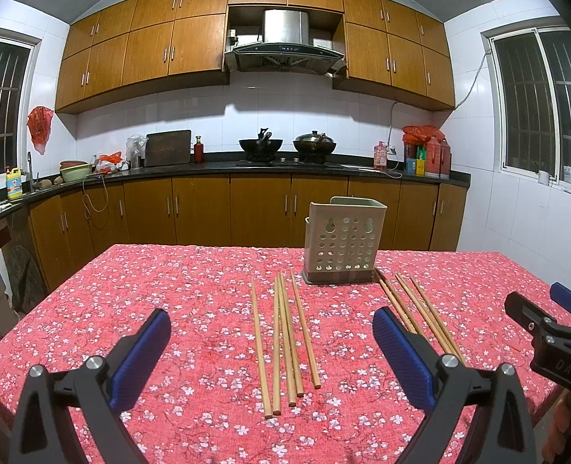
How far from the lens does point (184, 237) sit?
1.514 m

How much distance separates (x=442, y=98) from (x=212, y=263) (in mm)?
2288

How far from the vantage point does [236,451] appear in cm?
13.4

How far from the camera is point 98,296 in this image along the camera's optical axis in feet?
1.022

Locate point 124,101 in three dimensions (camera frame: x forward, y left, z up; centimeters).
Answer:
(163.5, 144.8, 123.0)

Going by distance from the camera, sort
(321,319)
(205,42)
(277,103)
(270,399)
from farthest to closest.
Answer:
(277,103) → (205,42) → (321,319) → (270,399)

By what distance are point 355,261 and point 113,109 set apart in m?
2.424

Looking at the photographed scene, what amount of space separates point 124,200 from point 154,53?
1.142 m

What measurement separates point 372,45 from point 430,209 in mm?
1376

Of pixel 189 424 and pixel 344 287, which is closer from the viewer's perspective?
pixel 189 424

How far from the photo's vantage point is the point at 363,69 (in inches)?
58.39

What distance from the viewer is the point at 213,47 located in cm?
131.9

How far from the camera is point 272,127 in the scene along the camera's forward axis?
74.63 inches

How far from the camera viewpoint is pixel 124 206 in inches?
54.63

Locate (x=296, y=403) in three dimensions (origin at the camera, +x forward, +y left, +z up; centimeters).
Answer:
(18.7, -1.2, -16.0)

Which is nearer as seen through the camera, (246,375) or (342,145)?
(246,375)

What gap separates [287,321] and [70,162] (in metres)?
2.321

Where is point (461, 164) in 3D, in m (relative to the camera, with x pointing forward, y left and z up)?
(1.696, -1.569, 0.618)

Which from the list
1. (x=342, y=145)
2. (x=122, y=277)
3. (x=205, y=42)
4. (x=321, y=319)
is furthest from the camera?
(x=342, y=145)

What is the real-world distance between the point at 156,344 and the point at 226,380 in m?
0.161

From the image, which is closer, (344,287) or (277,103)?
(344,287)

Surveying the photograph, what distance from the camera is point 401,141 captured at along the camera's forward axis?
203.9cm

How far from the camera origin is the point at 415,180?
1.575m
